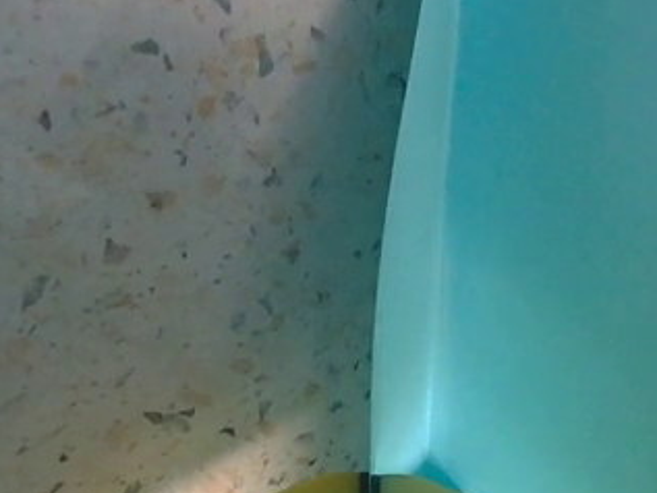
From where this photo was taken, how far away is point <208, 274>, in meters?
Maybe 0.095 m.
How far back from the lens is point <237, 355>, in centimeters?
About 10.1 cm.
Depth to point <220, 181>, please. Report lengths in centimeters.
Roughly 9.3 cm.
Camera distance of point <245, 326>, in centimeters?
The depth is 10.1 cm.
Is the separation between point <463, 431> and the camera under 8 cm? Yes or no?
No.
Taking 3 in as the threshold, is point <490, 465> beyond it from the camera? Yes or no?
Yes.
